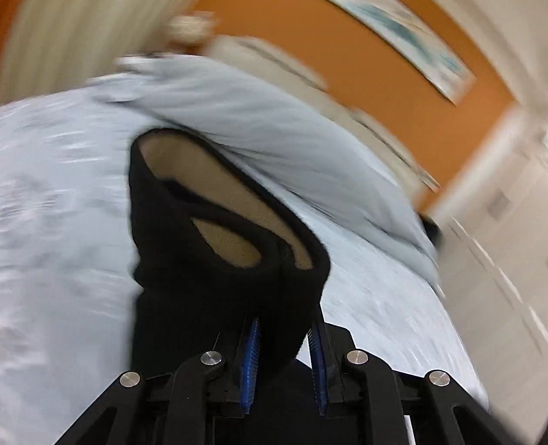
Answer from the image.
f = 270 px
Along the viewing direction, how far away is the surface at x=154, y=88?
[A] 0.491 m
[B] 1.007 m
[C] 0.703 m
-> [C] 0.703 m
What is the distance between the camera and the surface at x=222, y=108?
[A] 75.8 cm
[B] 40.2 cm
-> [A] 75.8 cm
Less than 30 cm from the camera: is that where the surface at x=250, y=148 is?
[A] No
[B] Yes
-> [A] No
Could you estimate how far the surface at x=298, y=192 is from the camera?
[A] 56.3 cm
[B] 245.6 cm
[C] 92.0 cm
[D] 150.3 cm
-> [C] 92.0 cm
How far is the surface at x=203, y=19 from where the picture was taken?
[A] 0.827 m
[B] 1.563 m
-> [B] 1.563 m
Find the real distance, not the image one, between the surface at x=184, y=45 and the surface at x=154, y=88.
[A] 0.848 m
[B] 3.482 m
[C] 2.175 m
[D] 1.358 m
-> [D] 1.358 m
